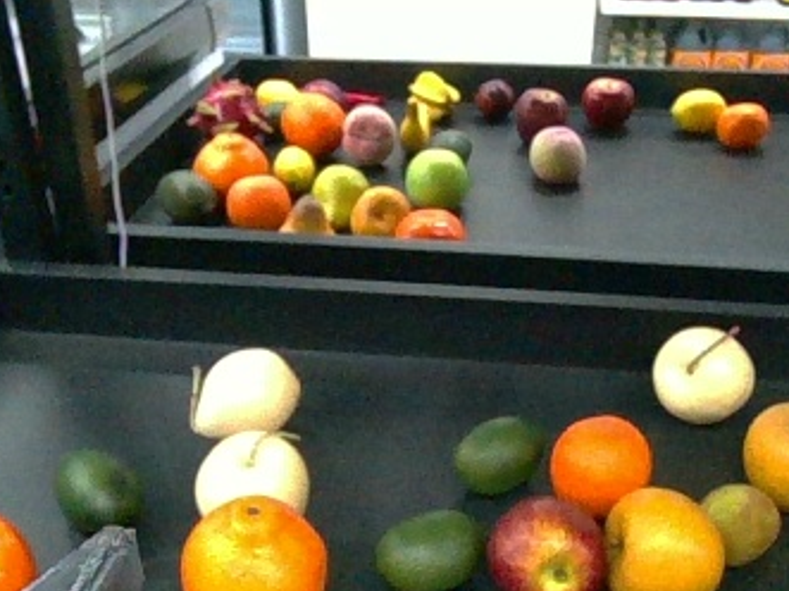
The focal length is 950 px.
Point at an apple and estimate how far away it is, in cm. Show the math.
Pixel: (544, 544)
Edge pixels: (490, 564), (603, 545)
Size in pixels = √((603 − 490)² + (564 − 545)²) = 115 px
Physical size ≈ 7.9 cm
Depth = focal length × physical size ÷ size in pixels = 950 × 7.9 ÷ 115 = 65.3 cm
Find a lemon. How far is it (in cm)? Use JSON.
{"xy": [697, 108], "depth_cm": 152.6}
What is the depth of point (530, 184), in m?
1.36
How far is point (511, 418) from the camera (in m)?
0.81
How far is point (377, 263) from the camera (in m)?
1.04
